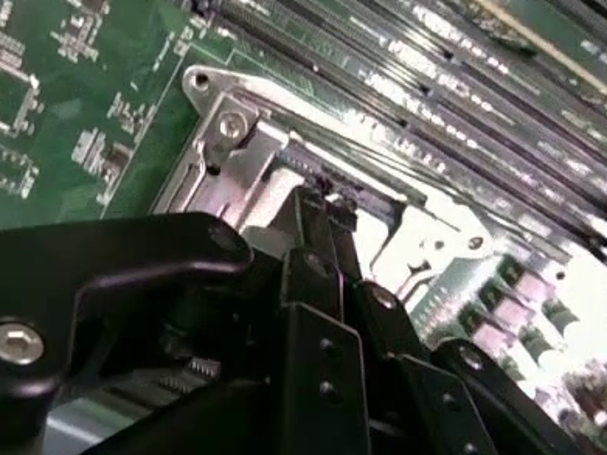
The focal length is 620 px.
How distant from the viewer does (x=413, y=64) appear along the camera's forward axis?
6.54 inches

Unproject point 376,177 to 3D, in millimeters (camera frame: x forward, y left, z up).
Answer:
(177, -20, 14)

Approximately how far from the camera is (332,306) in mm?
111

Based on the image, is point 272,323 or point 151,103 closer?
point 272,323

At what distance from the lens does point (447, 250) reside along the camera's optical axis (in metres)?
0.187

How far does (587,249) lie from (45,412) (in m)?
0.168

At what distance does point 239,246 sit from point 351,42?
0.239 feet

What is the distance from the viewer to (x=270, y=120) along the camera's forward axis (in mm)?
166

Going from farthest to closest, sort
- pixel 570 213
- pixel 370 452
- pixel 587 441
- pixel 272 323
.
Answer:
pixel 587 441, pixel 570 213, pixel 272 323, pixel 370 452

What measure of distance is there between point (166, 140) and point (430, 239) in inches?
3.21

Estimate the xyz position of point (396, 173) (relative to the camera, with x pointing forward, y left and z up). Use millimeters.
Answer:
(177, -26, 15)

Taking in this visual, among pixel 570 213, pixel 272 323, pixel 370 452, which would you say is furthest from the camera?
pixel 570 213

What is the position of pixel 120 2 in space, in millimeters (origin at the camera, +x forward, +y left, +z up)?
(156, 46, 57)

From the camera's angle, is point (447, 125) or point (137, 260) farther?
point (447, 125)

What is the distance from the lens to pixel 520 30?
16.6cm

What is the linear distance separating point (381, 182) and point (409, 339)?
0.071 metres

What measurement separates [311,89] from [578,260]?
10.1 cm

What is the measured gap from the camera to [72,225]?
94 mm

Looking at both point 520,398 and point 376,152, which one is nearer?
point 520,398

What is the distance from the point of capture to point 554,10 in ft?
0.543

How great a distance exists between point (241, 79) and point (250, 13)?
0.017 meters

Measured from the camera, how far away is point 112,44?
15.9cm

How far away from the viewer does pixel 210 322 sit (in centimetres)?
10.7
